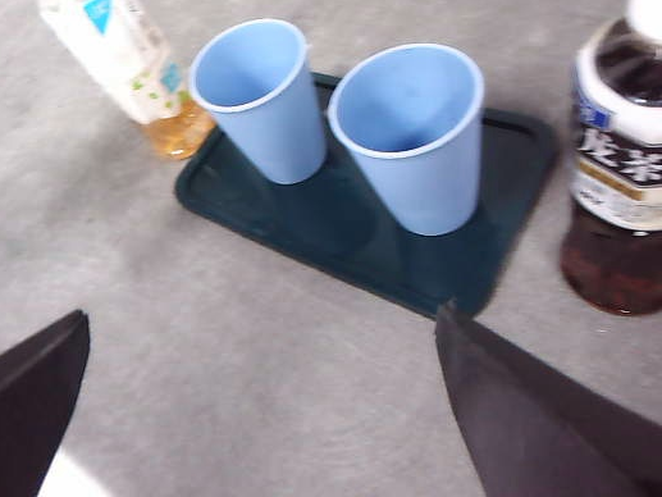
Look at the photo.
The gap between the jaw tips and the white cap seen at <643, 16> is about 162 mm.
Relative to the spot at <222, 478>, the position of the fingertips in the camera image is higher.
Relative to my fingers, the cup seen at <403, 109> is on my right.
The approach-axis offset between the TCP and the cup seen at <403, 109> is 264 mm.
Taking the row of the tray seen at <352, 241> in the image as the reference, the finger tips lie below it.
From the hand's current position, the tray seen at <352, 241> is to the right.
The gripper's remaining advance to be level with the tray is 261 mm.
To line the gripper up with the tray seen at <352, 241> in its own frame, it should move 63 mm to the right and 110 mm down.
